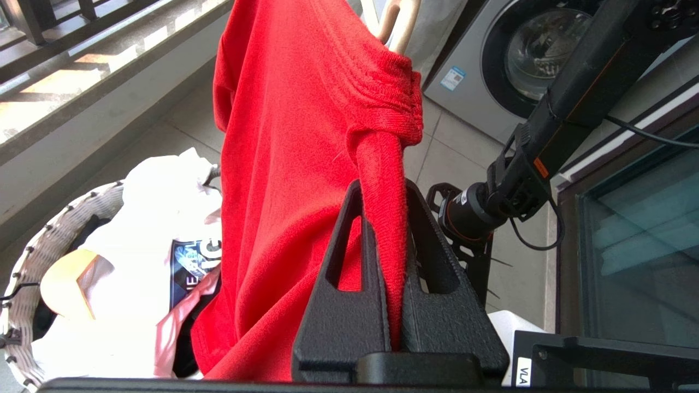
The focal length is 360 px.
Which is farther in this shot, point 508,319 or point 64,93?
point 64,93

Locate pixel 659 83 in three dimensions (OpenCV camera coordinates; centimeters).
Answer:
(112.1, -42.4, 127.6)

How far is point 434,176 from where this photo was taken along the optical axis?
140.8 centimetres

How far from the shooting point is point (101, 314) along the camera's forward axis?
0.527 meters

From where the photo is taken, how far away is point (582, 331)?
46.25 inches

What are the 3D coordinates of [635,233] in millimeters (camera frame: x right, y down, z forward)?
(1076, 125, 1325)

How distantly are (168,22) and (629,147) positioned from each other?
5.527ft

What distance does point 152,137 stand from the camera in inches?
41.88

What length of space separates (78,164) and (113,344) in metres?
0.576

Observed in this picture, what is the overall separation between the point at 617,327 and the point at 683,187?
0.562 metres

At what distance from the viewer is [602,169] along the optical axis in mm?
1496

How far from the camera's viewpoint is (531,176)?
1.583 feet

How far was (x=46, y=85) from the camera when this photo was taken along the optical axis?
0.732 metres

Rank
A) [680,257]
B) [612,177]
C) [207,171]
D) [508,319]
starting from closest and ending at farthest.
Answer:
[508,319]
[207,171]
[680,257]
[612,177]

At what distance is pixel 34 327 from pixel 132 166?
574 mm

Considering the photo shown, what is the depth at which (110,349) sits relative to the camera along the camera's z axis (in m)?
0.501

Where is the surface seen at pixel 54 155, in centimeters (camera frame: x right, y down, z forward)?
(-65.9, -10.1, 78.4)

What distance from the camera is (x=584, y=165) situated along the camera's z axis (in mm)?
1542

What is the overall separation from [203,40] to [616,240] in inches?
65.09

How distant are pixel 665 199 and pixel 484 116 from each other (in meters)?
0.725

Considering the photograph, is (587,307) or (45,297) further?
(587,307)

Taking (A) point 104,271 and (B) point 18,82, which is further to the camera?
(B) point 18,82

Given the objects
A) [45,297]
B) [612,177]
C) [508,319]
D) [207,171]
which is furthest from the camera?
[612,177]
